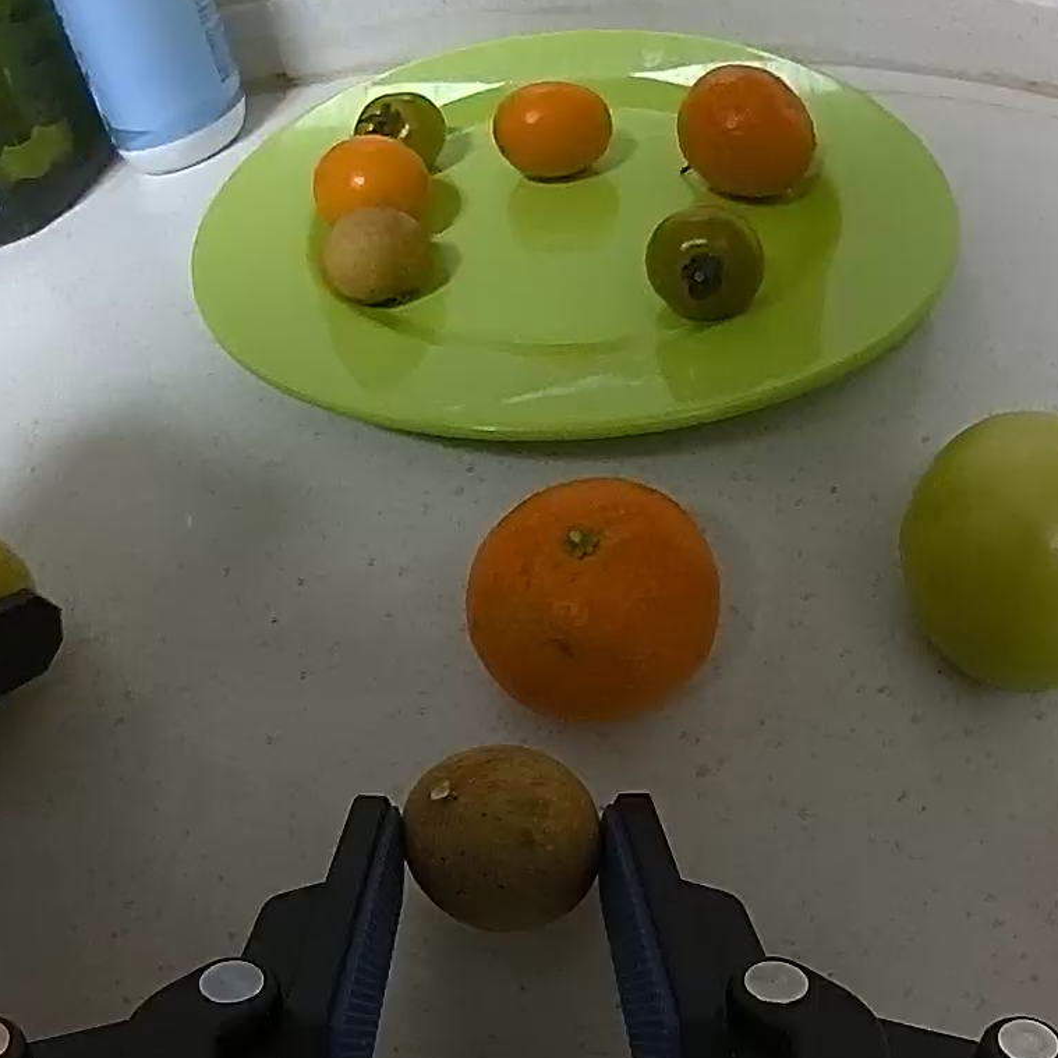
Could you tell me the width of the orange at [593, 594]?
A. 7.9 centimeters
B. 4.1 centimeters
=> B
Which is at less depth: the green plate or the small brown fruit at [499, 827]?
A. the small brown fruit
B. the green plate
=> A
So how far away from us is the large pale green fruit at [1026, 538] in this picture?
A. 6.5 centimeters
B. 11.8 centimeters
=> B
